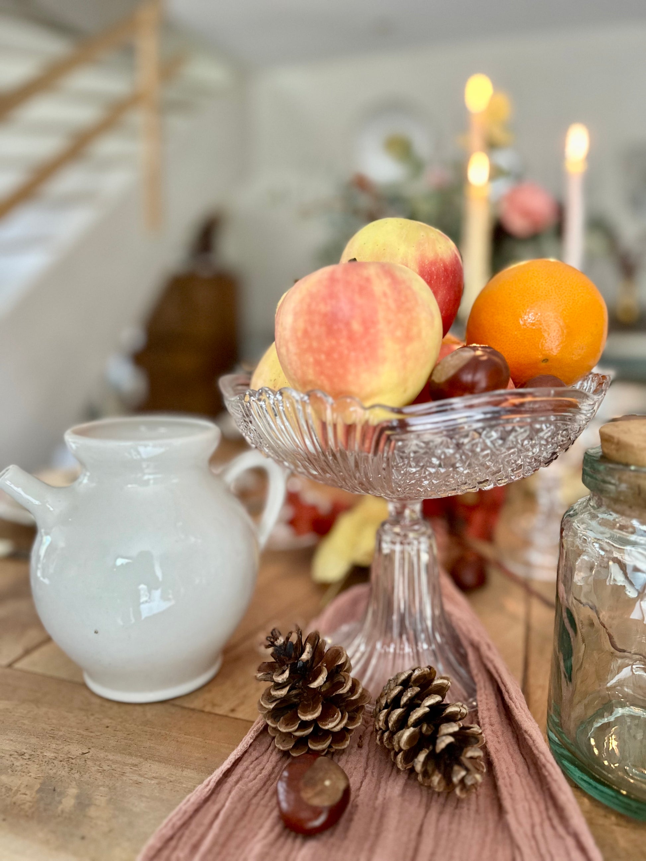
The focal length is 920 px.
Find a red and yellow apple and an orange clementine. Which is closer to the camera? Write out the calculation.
Red and yellow apple: pixel (360, 331), depth ≈ 43.7 cm
Orange clementine: pixel (542, 320), depth ≈ 48.4 cm
Comparison: 43.7 < 48.4
Closer: red and yellow apple
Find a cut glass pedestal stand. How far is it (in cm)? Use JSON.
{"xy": [406, 480], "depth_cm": 45.8}
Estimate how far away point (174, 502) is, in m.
0.503
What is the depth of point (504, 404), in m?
0.428
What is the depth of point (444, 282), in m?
0.498
